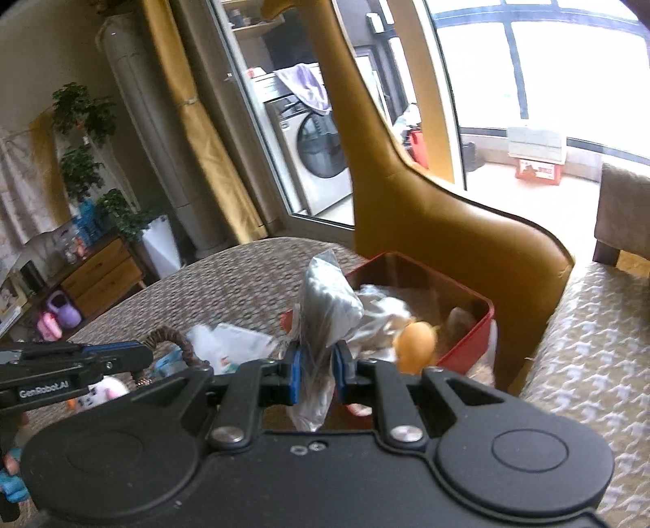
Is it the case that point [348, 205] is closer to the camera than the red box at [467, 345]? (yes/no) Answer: no
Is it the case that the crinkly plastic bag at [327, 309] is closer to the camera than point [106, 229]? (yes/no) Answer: yes
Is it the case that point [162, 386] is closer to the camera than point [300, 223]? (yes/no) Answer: yes
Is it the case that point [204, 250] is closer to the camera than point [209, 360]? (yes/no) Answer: no
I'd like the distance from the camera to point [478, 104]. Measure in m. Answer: 1.83 meters
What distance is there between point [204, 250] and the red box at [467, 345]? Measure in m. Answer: 1.93 meters
